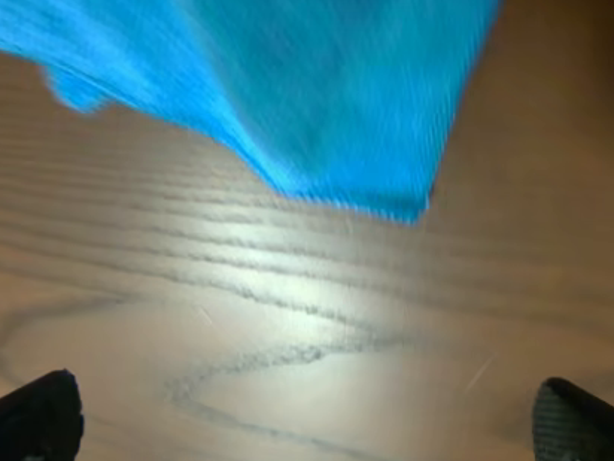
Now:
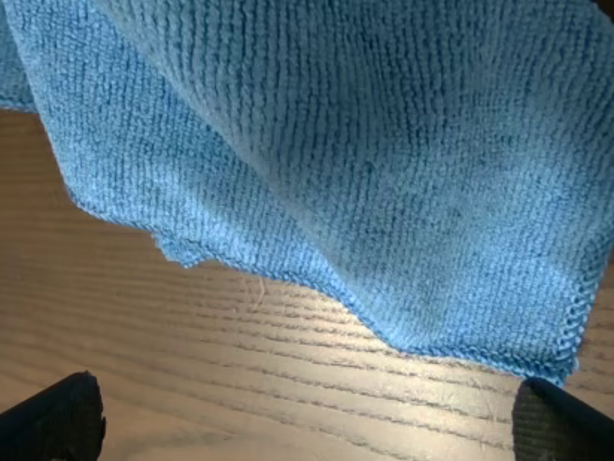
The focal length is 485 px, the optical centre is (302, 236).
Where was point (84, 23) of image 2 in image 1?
out of view
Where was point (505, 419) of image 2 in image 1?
[371, 261]
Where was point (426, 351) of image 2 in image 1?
[309, 198]
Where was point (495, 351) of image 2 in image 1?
[366, 198]
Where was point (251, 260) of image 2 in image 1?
[147, 96]
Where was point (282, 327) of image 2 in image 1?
[176, 186]
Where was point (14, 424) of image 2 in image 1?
on the gripper
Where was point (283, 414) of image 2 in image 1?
[175, 272]
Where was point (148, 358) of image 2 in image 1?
[34, 225]
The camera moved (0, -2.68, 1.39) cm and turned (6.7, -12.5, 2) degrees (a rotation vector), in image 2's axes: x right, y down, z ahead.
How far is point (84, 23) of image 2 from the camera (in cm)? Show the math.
Match in image 1: out of view, so can't triangulate
Estimated depth ≈ 10.6 cm
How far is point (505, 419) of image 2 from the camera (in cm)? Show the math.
Match in image 1: (371, 261)
Lens distortion: small
With the camera's turn undone = (371, 261) rotated by (-6.7, 12.5, -2) degrees = (488, 317)
Disparity in y = 317 - 419 = -102 px
Pixels from centre = 317 - 236 = 81 px
Depth = (focal length × move down - pixels from centre × move ahead) / disparity = (485 × (-2.68) - 81 × 1.39) / (-102) = (-1299.8 - 112.59) / (-102) = -1412.39 / (-102) = 13.8 cm
